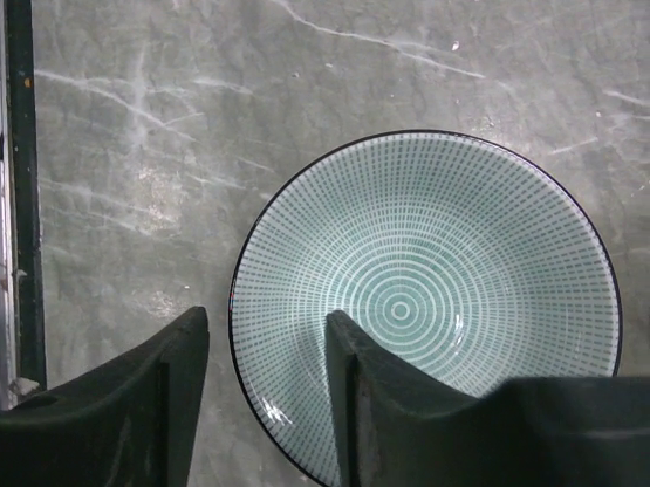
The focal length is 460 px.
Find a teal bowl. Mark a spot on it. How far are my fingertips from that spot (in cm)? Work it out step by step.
Where the fingertips would meet: at (274, 313), depth ≈ 14.9 cm
Teal bowl: at (453, 249), depth ≈ 16.9 cm
Forward = object depth − fingertip depth = 16.9 − 14.9 = 2.0 cm
Right of the fingertips ≈ 6.6 cm
Down from the fingertips ≈ -2.1 cm
Straight-line distance = √(forward² + right² + down²) = √(2.0² + 6.6² + (-2.1)²) = 7.2 cm
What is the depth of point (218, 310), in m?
0.20
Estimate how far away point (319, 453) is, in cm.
14.1
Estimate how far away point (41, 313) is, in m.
0.21
